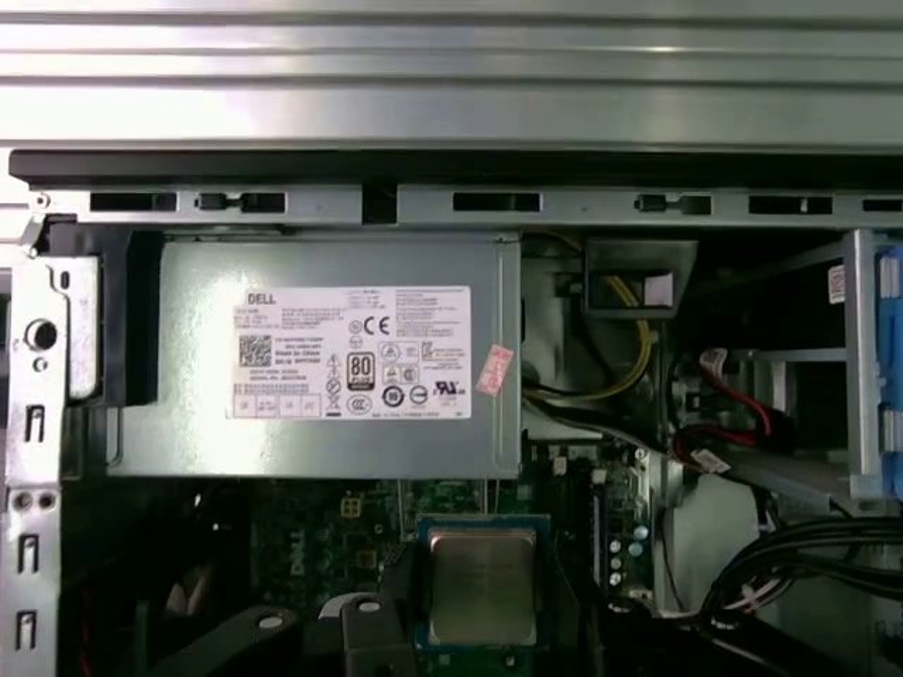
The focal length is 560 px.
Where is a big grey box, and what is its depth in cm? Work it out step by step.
Position in the image: (189, 433)
Opposite edges: (313, 236), (313, 476)
Apparent span = 476 - 236 = 240 px
True span: about 7.8 cm
Distance = focal length * true span / apparent span = 560 * 7.8 / 240 = 18.2 cm
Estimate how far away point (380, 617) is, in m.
0.101
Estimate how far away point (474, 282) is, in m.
0.181
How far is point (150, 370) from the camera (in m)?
0.179
